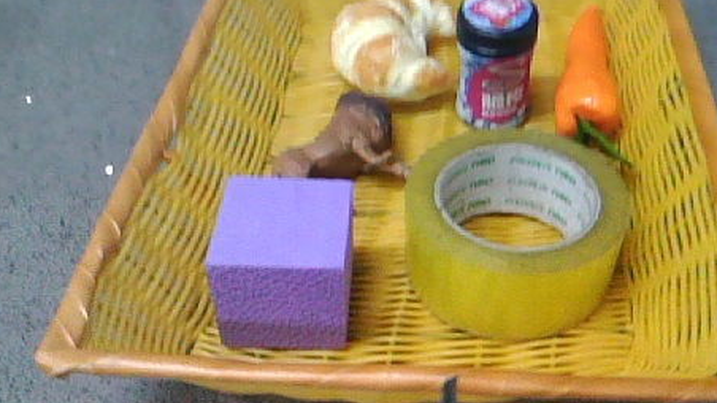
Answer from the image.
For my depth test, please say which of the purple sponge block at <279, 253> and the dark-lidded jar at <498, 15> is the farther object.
the dark-lidded jar
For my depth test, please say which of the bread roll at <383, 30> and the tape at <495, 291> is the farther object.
the bread roll
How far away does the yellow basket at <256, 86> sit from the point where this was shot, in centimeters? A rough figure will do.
50 centimeters
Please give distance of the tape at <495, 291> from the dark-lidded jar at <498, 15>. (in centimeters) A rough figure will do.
18 centimeters
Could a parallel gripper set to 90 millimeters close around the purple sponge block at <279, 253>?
yep
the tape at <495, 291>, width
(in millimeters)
102 millimeters
